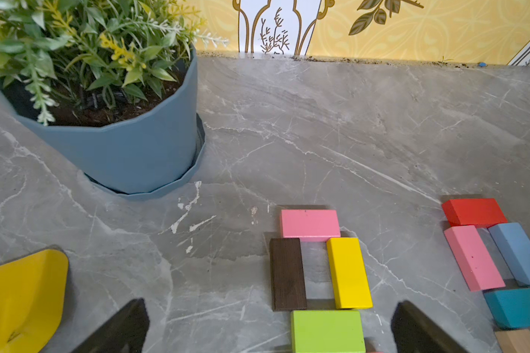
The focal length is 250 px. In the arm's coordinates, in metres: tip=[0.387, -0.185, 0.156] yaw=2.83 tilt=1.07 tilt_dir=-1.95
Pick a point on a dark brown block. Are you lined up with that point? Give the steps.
Dark brown block: pixel (288, 273)
Where the gripper would land if it went straight down: (244, 335)
Offset right in the picture ≈ 0.037 m
Offset up in the picture ≈ 0.045 m
Picture right, in the arm's axes = (cos(yaw), sin(yaw)) = (cos(2.83), sin(2.83)) = (-0.952, 0.307)
Picture up, in the arm's axes = (-sin(yaw), cos(yaw)) = (-0.307, -0.952)
Move = offset right × picture right + offset up × picture up = 0.037 × (-0.952, 0.307) + 0.045 × (-0.307, -0.952) = (-0.049, -0.031) m
Goal = tip + move = (0.387, -0.185) + (-0.049, -0.031) = (0.338, -0.216) m
Length of the move = √((-0.049)² + (-0.031)²) = 0.058 m
Lined up (within 0.02 m)? 0.058 ≥ 0.02, so no
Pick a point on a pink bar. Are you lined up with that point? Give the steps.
Pink bar: pixel (474, 257)
Where the gripper would land if it went straight down: (244, 335)
Offset right in the picture ≈ 0.237 m
Offset up in the picture ≈ 0.065 m
Picture right, in the arm's axes = (cos(yaw), sin(yaw)) = (cos(2.83), sin(2.83)) = (-0.952, 0.307)
Picture up, in the arm's axes = (-sin(yaw), cos(yaw)) = (-0.307, -0.952)
Move = offset right × picture right + offset up × picture up = 0.237 × (-0.952, 0.307) + 0.065 × (-0.307, -0.952) = (-0.246, 0.011) m
Goal = tip + move = (0.387, -0.185) + (-0.246, 0.011) = (0.141, -0.174) m
Length of the move = √((-0.246)² + 0.011²) = 0.246 m
Lined up (within 0.02 m)? 0.246 ≥ 0.02, so no
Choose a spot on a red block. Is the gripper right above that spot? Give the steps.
Red block: pixel (472, 212)
Where the gripper would land if it went straight down: (244, 335)
Offset right in the picture ≈ 0.256 m
Offset up in the picture ≈ 0.113 m
Picture right, in the arm's axes = (cos(yaw), sin(yaw)) = (cos(2.83), sin(2.83)) = (-0.952, 0.307)
Picture up, in the arm's axes = (-sin(yaw), cos(yaw)) = (-0.307, -0.952)
Move = offset right × picture right + offset up × picture up = 0.256 × (-0.952, 0.307) + 0.113 × (-0.307, -0.952) = (-0.278, -0.029) m
Goal = tip + move = (0.387, -0.185) + (-0.278, -0.029) = (0.109, -0.214) m
Length of the move = √((-0.278)² + (-0.029)²) = 0.280 m
Lined up (within 0.02 m)? 0.280 ≥ 0.02, so no
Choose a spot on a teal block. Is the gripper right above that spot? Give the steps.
Teal block: pixel (522, 306)
Where the gripper would land if it went straight down: (244, 335)
Offset right in the picture ≈ 0.264 m
Offset up in the picture ≈ 0.021 m
Picture right, in the arm's axes = (cos(yaw), sin(yaw)) = (cos(2.83), sin(2.83)) = (-0.952, 0.307)
Picture up, in the arm's axes = (-sin(yaw), cos(yaw)) = (-0.307, -0.952)
Move = offset right × picture right + offset up × picture up = 0.264 × (-0.952, 0.307) + 0.021 × (-0.307, -0.952) = (-0.258, 0.061) m
Goal = tip + move = (0.387, -0.185) + (-0.258, 0.061) = (0.129, -0.124) m
Length of the move = √((-0.258)² + 0.061²) = 0.265 m
Lined up (within 0.02 m)? 0.265 ≥ 0.02, so no
